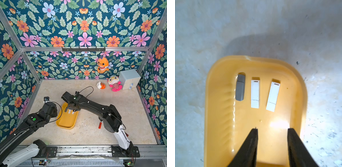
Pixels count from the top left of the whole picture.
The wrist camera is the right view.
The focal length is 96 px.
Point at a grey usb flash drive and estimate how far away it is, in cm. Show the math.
Position in the image: (240, 87)
Edge pixels: (239, 100), (241, 74)
Apparent span = √((241 - 239)² + (100 - 74)²) = 26 px
Actual span ≈ 5.1 cm
Depth = focal length · actual span / apparent span = 96 · 5.1 / 26 = 18.8 cm
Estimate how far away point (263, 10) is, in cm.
19.0
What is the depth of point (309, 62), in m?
0.178
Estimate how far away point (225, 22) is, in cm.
21.1
